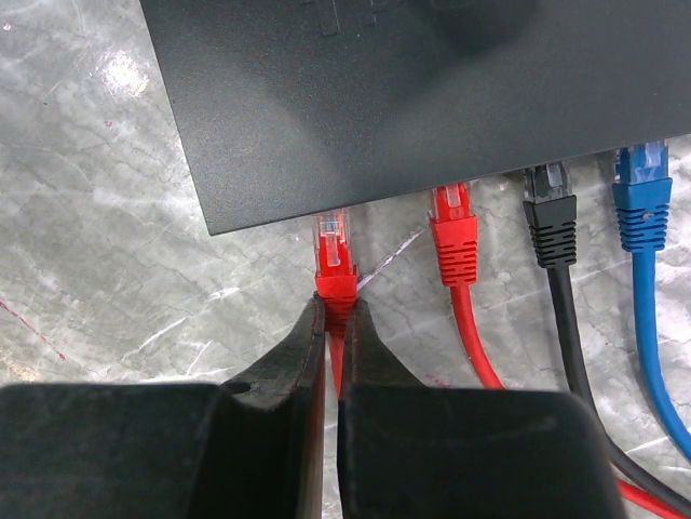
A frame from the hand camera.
Could you tell me how far apart pixel (x=646, y=114) and pixel (x=183, y=301) really are? Roughly is fine. Answer in a sentence.
Answer: Going straight from pixel (x=646, y=114) to pixel (x=183, y=301) covers 16cm.
ok so pixel (x=640, y=199) and pixel (x=472, y=367), which one is further away from the camera in this shot
Answer in a sentence.
Answer: As for pixel (x=640, y=199) and pixel (x=472, y=367), the farther away is pixel (x=472, y=367).
Quick one: depth of pixel (x=183, y=301)? Roughly is fine. Answer in a sentence.
Answer: Pixel (x=183, y=301) lies at roughly 16cm from the camera.
If I'm looking through this camera, how far away is pixel (x=435, y=217)? Roughly is fine. Answer in a sentence.
Answer: From the viewpoint of this photo, pixel (x=435, y=217) is 14cm away.
Check whether the distance from the camera to pixel (x=111, y=377) is below 6.8cm.
Answer: nope
Of pixel (x=646, y=114) and pixel (x=132, y=122), which lies nearer to the camera? Answer in a sentence.
Answer: Of the two, pixel (x=646, y=114) and pixel (x=132, y=122), the one nearest the camera is pixel (x=646, y=114).
How much is the distance from pixel (x=111, y=377) to pixel (x=472, y=367)? Roughly is fine. Answer in a sentence.
Answer: distance from pixel (x=111, y=377) to pixel (x=472, y=367) is roughly 14cm
